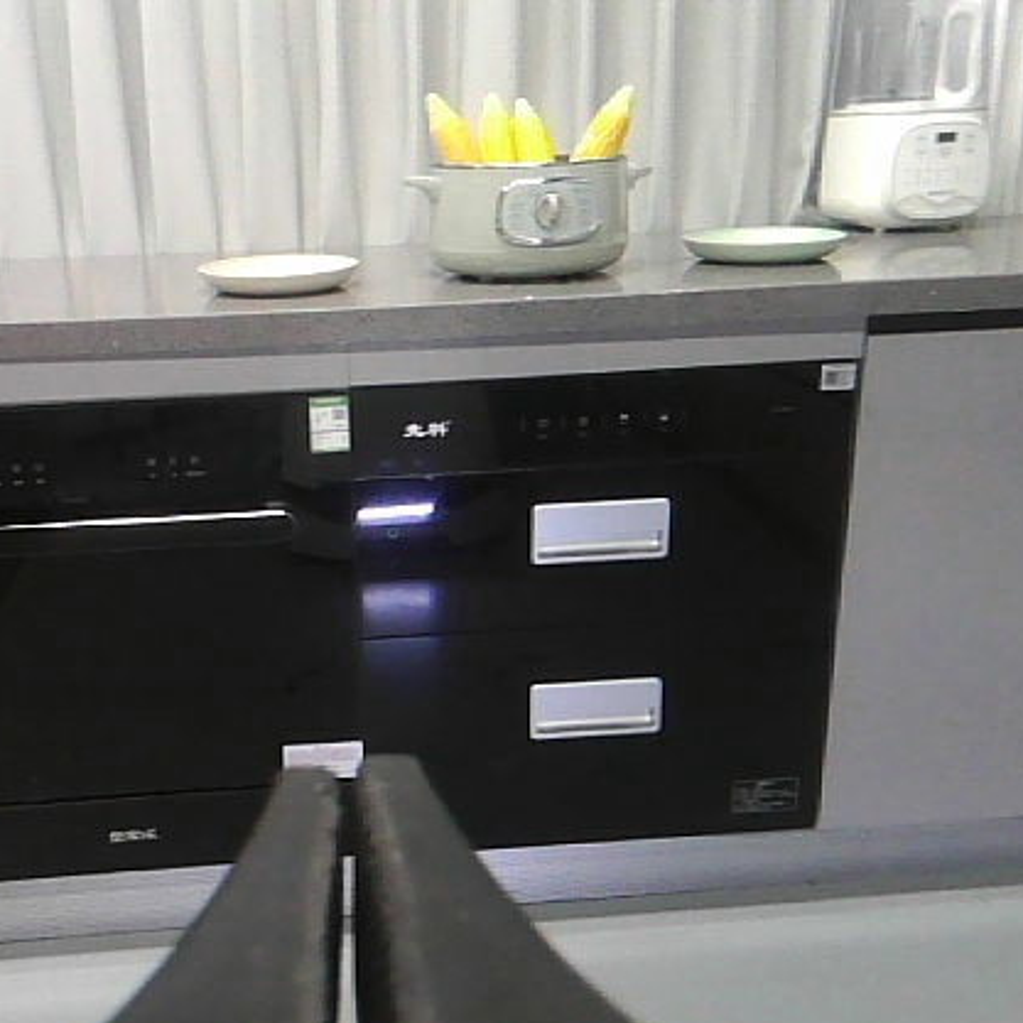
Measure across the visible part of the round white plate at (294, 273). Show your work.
Physical size ≈ 17.3 cm
Edge pixels: (207, 279), (354, 270)
Apparent size = √((354 - 207)² + (279 - 270)²) = 147 px
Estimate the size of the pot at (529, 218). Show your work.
Physical size ≈ 22.8 cm
Edge pixels: (432, 223), (625, 215)
Apparent size = √((625 - 432)² + (223 - 215)²) = 193 px
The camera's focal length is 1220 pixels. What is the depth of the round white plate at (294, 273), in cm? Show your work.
Distance = focal length · physical size / apparent size = 1220 · 17.3 / 147 = 143.6 cm
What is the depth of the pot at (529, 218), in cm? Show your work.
Distance = focal length · physical size / apparent size = 1220 · 22.8 / 193 = 144.1 cm
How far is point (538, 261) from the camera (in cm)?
141.5
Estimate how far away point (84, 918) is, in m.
1.589
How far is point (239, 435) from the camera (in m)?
1.374
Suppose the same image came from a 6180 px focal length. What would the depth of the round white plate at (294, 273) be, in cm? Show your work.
Distance = focal length · physical size / apparent size = 6180 · 17.3 / 147 = 727.3 cm
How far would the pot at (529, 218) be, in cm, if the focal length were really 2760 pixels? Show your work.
Distance = focal length · physical size / apparent size = 2760 · 22.8 / 193 = 326.1 cm
